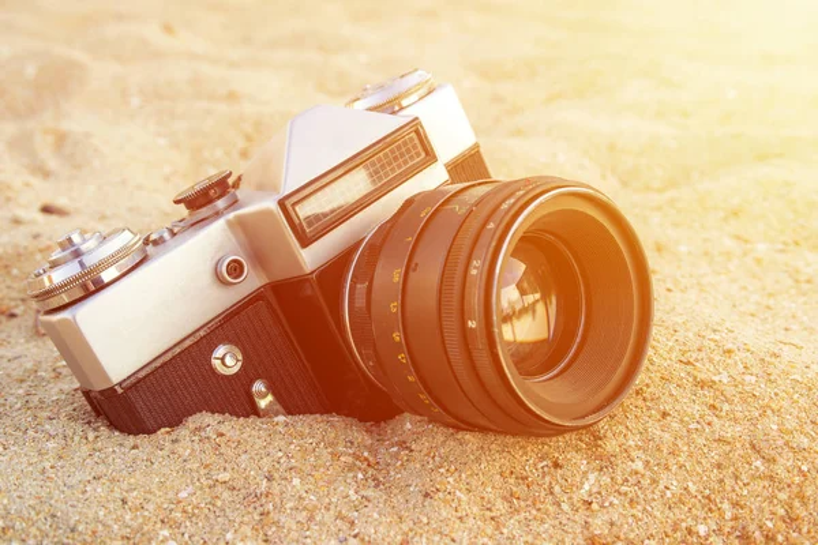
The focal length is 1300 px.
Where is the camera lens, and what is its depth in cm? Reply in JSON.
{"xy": [503, 305], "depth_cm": 29.7}
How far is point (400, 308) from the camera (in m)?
0.285
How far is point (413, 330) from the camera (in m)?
0.283
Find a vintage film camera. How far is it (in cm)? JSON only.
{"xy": [360, 282], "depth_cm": 30.3}
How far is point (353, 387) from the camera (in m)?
0.333
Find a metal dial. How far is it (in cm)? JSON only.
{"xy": [83, 266], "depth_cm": 29.8}
